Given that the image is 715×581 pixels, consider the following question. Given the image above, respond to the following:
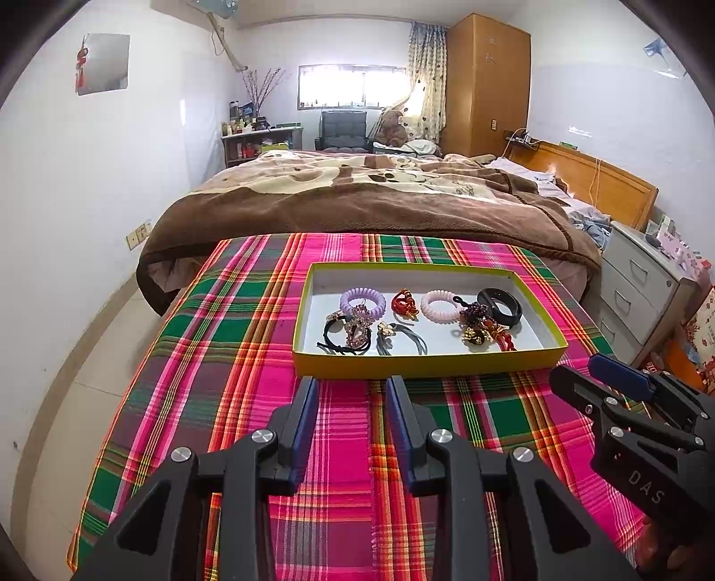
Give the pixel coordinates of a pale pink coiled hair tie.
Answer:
[440,305]

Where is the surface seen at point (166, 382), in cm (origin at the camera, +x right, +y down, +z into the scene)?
(-18.5, 6.9, 21.7)

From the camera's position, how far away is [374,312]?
29.8 centimetres

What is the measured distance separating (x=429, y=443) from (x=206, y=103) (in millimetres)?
2735

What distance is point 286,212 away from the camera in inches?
28.93

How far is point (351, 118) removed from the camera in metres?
2.28

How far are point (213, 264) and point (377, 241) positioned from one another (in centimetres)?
27.3

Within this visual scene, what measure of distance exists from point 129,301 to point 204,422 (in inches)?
59.34

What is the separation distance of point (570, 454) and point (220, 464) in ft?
0.88

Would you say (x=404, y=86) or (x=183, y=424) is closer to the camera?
(x=183, y=424)

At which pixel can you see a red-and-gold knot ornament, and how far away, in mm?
[404, 303], 314 mm

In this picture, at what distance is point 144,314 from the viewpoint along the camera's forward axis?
1092 millimetres

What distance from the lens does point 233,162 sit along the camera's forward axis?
7.376ft

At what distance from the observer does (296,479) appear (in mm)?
68

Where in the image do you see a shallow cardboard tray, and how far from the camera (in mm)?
(425,364), 225 mm

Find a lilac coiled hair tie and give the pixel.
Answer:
(362, 300)

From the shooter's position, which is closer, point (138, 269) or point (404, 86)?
point (138, 269)

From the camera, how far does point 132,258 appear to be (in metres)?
1.20

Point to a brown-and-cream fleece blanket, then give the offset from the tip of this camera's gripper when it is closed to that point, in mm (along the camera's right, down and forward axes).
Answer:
(358,196), offset (12, -407, 699)

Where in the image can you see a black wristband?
(501, 306)

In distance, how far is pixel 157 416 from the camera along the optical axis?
188mm

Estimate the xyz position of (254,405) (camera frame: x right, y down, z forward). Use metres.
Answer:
(-0.084, 0.079, 0.212)

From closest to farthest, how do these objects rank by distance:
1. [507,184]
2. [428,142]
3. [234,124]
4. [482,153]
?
1. [507,184]
2. [482,153]
3. [234,124]
4. [428,142]
